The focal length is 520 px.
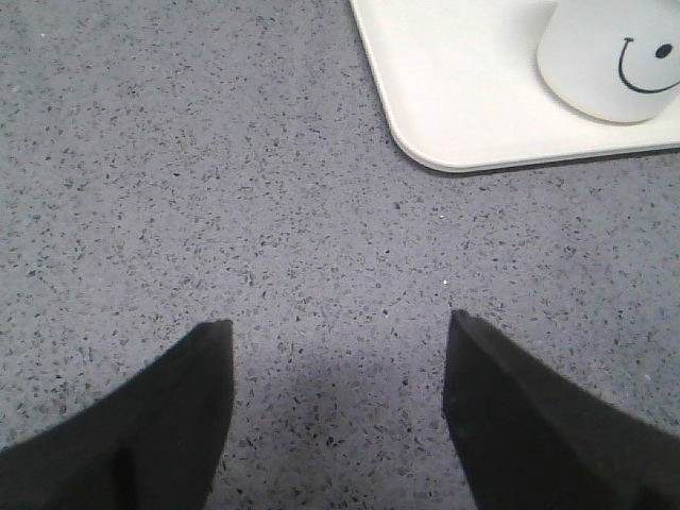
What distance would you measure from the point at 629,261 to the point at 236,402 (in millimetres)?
207

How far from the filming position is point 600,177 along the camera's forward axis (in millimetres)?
298

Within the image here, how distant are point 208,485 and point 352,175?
0.199m

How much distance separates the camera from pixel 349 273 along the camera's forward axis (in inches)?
9.90

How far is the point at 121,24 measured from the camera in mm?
315

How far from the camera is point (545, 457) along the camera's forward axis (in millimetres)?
70

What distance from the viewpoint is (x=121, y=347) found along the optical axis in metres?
0.223

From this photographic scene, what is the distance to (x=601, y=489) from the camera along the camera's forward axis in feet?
0.183

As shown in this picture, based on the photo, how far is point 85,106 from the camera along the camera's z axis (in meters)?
0.282

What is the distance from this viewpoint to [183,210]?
0.258 m

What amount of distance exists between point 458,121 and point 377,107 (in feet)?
0.156

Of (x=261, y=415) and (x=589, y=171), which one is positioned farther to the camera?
(x=589, y=171)

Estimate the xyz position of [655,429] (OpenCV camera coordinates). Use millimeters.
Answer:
(42, 26, 70)

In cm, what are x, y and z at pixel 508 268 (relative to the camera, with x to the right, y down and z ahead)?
(8.4, 1.7, 26.3)

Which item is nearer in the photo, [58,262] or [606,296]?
[58,262]

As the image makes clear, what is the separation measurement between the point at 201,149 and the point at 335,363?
0.133 metres

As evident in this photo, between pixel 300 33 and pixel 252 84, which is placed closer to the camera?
pixel 252 84
